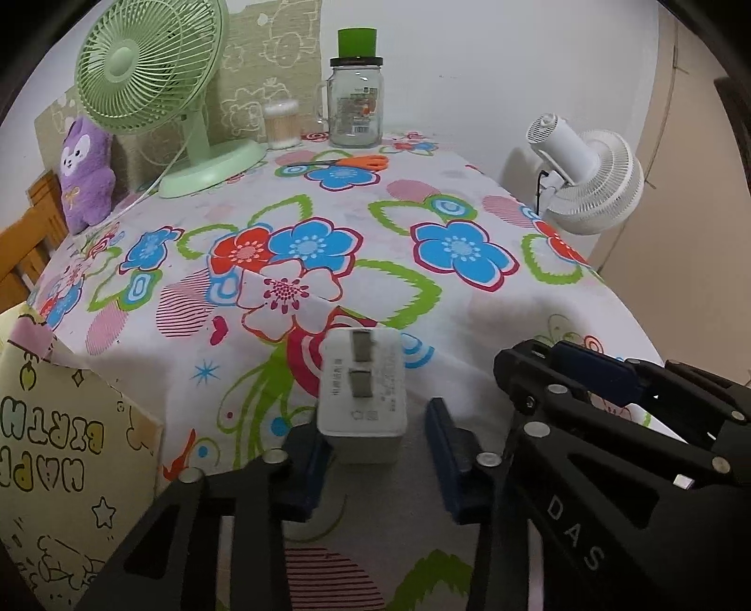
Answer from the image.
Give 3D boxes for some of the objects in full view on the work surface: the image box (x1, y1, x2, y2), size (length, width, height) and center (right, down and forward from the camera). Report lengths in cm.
white power adapter: [317, 327, 407, 464], [4.1, 2.7, 4.7], [-0.5, 3.7, 10.3] cm

